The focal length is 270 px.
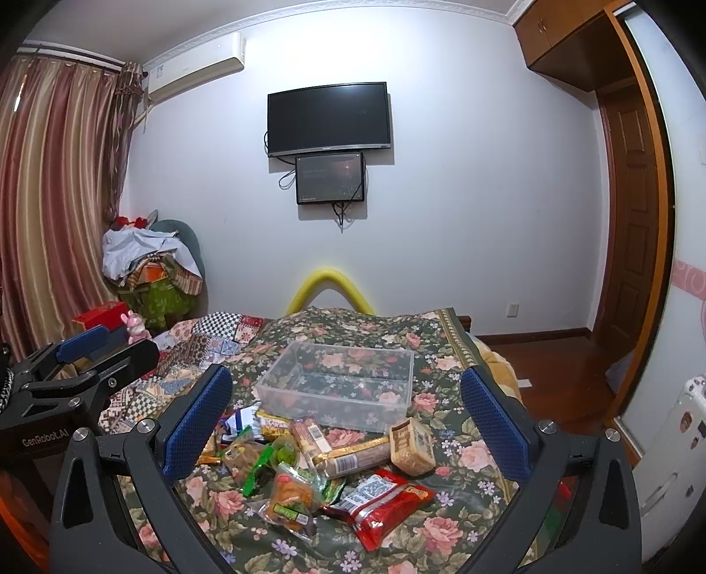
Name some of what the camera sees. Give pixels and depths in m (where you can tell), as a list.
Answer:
- orange snack bag (291, 494): 0.237 m
- red packet (379, 498): 0.250 m
- brown biscuit pack (413, 446): 0.304 m
- long gold-wrapped roll (353, 455): 0.312 m
- wooden door (630, 212)

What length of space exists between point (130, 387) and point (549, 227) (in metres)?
2.360

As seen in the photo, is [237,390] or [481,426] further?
[237,390]

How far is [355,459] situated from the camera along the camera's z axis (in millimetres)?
308

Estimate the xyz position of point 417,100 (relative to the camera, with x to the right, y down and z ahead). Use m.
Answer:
(0.433, -1.154, 1.300)

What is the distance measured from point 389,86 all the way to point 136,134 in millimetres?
2035

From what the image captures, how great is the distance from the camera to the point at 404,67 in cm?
123.0

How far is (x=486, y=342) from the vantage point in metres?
1.706

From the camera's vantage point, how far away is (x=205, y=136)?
4.858 feet

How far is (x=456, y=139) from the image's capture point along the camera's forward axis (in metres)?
1.349

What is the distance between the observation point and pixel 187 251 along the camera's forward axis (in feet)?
5.068

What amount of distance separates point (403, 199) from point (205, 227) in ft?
4.325

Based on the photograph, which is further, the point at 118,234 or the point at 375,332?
the point at 118,234

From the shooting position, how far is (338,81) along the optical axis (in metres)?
1.305

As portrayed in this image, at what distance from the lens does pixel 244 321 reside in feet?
3.696

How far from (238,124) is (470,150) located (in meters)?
1.482

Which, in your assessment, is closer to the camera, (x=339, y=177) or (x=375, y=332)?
(x=375, y=332)

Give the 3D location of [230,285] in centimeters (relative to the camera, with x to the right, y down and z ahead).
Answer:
(-79.3, -5.2, 177.2)
